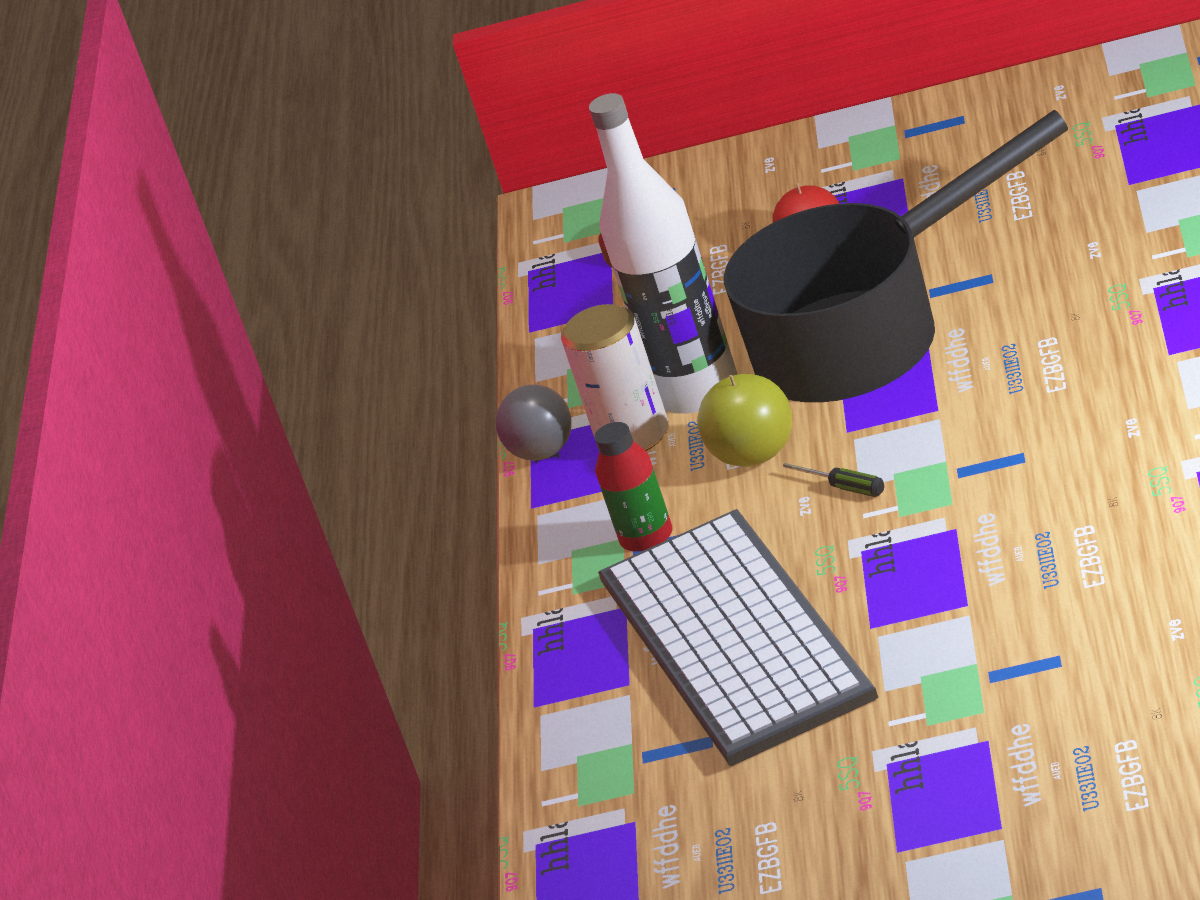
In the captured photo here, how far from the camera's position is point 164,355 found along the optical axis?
13.010 feet

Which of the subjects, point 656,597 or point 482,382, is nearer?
point 656,597

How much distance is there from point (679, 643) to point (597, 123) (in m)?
0.467

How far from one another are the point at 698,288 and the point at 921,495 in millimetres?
290

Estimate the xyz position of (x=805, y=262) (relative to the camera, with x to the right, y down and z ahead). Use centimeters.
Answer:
(18.3, -16.7, 390.0)

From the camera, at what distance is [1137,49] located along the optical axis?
413.0 cm

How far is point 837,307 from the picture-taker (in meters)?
3.736

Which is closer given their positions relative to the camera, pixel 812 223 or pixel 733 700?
pixel 733 700

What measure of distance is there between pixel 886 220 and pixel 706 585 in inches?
17.06

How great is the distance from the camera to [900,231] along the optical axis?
3.834m

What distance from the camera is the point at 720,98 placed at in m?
4.304

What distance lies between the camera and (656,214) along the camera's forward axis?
3.735 m

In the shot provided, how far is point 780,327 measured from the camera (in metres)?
3.758

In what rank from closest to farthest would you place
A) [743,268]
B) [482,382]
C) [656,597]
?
1. [656,597]
2. [743,268]
3. [482,382]

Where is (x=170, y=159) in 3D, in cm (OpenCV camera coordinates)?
(-41.1, -27.8, 418.3)

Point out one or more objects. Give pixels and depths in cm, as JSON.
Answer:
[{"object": "can", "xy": [614, 372], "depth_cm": 375.7}, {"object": "screwdriver", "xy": [848, 480], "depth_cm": 366.5}]

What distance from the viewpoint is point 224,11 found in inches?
246.11

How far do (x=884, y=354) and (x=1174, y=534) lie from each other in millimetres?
375
